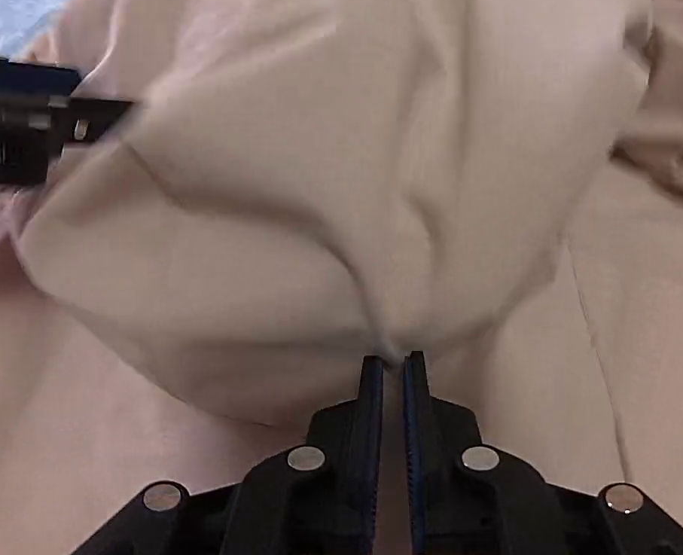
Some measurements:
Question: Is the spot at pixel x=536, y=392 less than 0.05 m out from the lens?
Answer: no

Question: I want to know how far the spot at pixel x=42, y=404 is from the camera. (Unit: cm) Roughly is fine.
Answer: 14 cm

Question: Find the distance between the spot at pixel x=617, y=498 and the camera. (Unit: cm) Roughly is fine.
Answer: 6 cm

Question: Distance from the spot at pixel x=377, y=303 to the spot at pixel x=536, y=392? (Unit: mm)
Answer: 50 mm

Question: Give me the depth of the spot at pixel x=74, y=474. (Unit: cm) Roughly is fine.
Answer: 12 cm

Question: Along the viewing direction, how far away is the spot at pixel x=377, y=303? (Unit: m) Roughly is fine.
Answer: 0.11 m

